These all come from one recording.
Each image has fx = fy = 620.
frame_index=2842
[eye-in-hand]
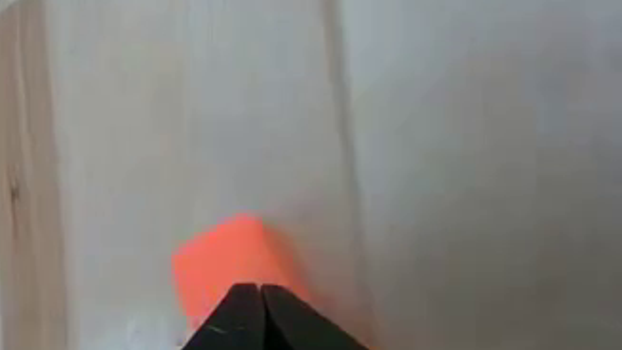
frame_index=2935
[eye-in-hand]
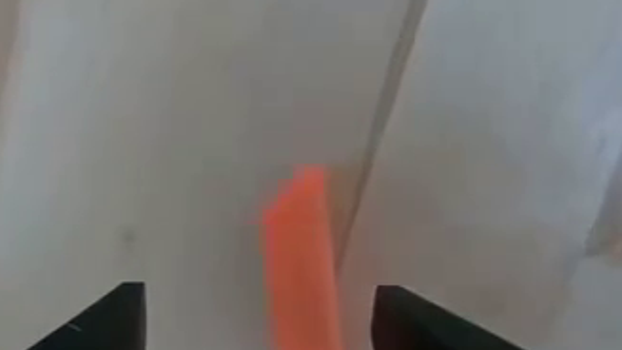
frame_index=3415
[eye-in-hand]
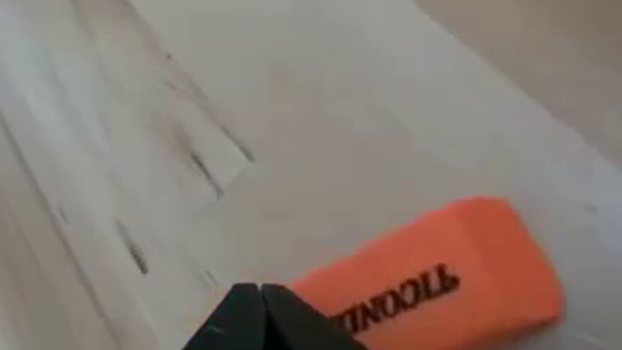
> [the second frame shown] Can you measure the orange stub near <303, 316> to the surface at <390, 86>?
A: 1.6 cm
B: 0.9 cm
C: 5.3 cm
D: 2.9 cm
C
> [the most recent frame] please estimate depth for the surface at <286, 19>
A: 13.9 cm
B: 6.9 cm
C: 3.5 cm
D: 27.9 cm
A
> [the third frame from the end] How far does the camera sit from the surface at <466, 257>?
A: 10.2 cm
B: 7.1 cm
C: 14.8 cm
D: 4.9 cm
A
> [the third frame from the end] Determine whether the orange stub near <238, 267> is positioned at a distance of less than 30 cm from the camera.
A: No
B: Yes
B
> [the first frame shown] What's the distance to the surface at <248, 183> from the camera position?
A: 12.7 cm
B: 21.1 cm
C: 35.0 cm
A
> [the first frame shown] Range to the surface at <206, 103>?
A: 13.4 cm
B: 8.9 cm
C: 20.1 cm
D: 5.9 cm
A
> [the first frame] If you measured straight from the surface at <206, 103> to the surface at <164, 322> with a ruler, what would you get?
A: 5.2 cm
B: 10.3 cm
A
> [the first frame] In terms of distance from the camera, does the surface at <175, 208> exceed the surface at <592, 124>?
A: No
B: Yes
B
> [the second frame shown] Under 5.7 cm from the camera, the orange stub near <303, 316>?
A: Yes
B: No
B
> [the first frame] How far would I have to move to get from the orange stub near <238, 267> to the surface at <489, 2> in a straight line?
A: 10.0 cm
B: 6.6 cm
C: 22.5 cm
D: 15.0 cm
B
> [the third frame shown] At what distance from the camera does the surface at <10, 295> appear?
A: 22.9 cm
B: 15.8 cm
B
